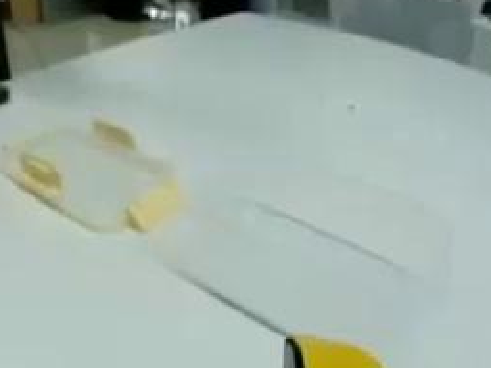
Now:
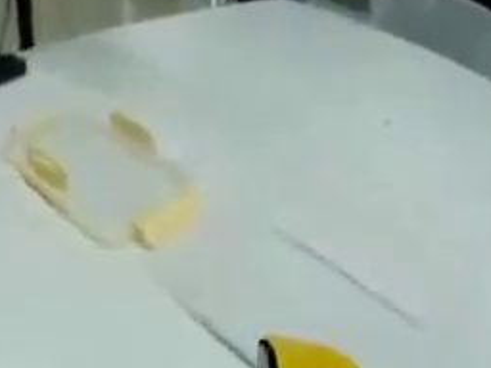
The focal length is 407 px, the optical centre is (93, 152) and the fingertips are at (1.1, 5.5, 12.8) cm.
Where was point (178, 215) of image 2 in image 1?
[166, 201]
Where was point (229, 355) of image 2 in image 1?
[230, 311]
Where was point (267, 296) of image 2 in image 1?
[261, 261]
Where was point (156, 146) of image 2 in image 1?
[137, 145]
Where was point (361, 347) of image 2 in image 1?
[357, 303]
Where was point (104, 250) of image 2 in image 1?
[100, 236]
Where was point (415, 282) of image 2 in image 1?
[399, 240]
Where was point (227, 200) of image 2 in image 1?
[209, 185]
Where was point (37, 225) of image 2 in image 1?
[34, 224]
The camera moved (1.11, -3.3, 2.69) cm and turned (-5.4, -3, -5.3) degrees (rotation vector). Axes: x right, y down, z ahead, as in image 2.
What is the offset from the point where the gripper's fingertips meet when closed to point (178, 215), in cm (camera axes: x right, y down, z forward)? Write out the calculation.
In image 1: (166, 201)
Lens distortion: small
Corrected for the turn = (166, 201) rotated by (5.4, 3, 5.3) degrees = (184, 170)
Shift in y = 170 − 215 = -45 px
Pixels from centre = 170 − 152 = 18 px
Depth = (focal length × move down − pixels from centre × move ahead) ÷ shift = (407 × (-3.3) − 18 × 2.69) ÷ (-45) = (-1343.1 − 48.42) ÷ (-45) = -1391.52 ÷ (-45) = 30.9 cm
Right of the camera ≈ 6.6 cm
Down from the camera ≈ 4.9 cm
Offset = (right, down, depth) − fingertips = (6.6, 4.9, 30.9) − (1.1, 5.5, 12.8) = (5.5, -0.6, 18.1) cm
Between the fingers? no
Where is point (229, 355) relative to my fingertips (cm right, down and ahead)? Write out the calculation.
In image 1: (230, 311)
Lens distortion: too large to triangulate
Depth by eye ≈ 21.1 cm
Right of the camera ≈ 8.1 cm
Down from the camera ≈ 12.1 cm
Offset = (right, down, depth) − fingertips = (8.1, 12.1, 21.1) − (1.1, 5.5, 12.8) = (7.0, 6.6, 8.3) cm
Between the fingers? no
